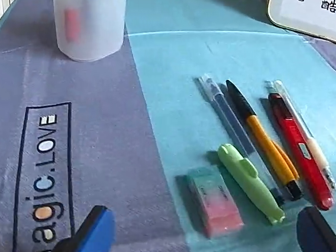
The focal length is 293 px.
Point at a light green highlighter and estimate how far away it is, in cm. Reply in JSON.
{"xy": [250, 182], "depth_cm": 18.6}
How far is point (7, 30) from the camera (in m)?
0.278
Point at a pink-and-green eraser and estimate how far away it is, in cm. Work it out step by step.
Position in the image: (215, 201)
Edges: (198, 206), (231, 195)
Size in the image = sqrt((231 - 198)^2 + (206 - 195)^2) = 35 px
Actual size ≈ 2.1 cm
Distance from the camera = focal length * actual size / size in the image = 293 * 2.1 / 35 = 17.6 cm
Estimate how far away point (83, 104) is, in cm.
22.0
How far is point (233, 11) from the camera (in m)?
0.421
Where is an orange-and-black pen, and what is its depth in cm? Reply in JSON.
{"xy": [265, 139], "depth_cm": 22.4}
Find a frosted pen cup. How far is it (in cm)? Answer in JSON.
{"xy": [92, 12], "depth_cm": 23.1}
